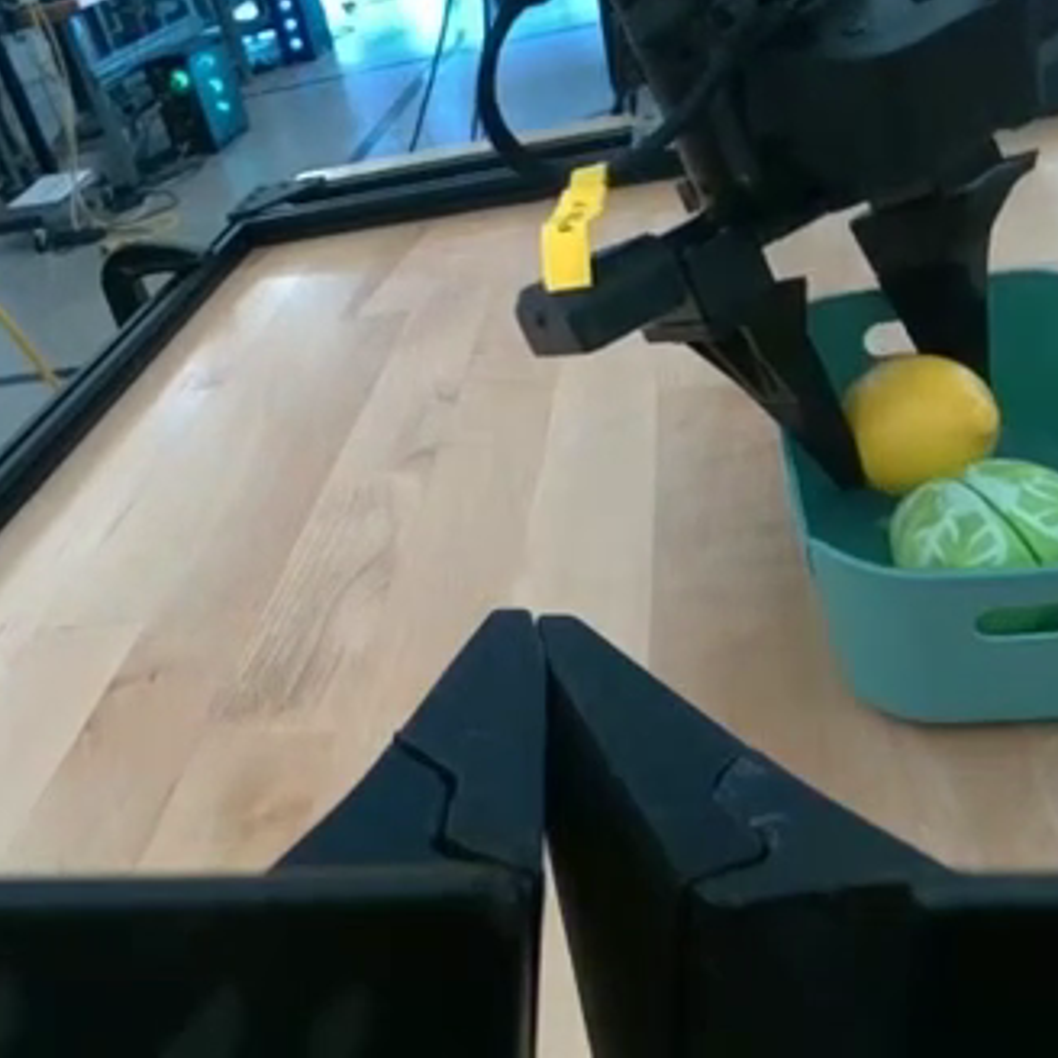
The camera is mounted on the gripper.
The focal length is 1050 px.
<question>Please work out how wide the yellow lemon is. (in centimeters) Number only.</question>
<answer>4.0</answer>
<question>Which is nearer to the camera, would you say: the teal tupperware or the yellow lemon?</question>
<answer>teal tupperware</answer>
